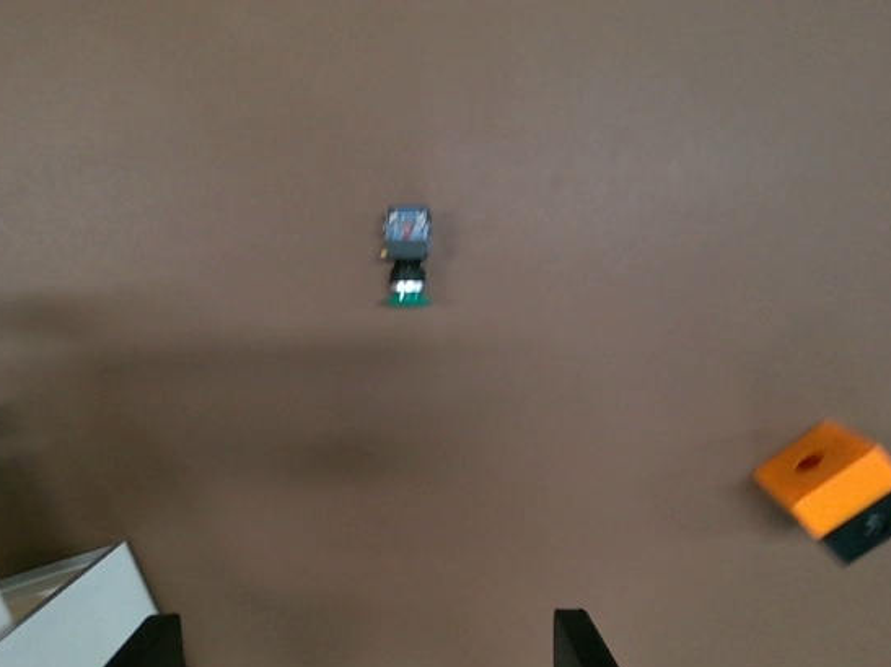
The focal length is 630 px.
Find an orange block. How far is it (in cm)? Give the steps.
Location: (828, 475)
Opposite edges: (786, 507), (876, 443)
Size in pixels = √((876 − 786)² + (507 − 443)²) = 110 px
Actual size ≈ 7.6 cm
Depth = focal length × actual size ÷ size in pixels = 630 × 7.6 ÷ 110 = 43.5 cm
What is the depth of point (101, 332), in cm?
58.1
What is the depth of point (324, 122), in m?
0.514
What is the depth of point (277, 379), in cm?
57.0
